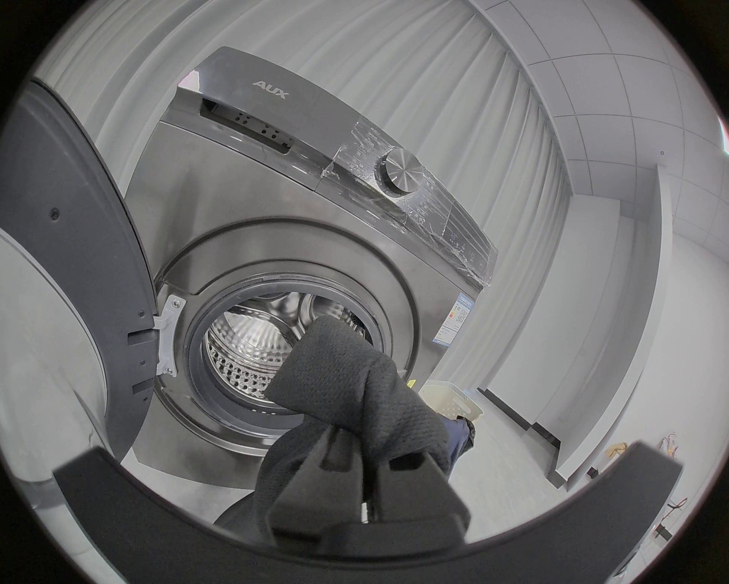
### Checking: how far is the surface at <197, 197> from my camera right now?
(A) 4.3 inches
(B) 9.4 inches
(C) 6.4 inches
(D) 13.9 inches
C

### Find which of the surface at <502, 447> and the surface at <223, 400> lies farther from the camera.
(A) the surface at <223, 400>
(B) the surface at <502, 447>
B

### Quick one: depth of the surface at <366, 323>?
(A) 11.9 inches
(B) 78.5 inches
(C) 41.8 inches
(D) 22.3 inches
A

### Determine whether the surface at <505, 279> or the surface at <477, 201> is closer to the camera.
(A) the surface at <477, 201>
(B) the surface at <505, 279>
A

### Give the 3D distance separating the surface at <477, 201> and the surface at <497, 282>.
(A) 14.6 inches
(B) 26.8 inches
B

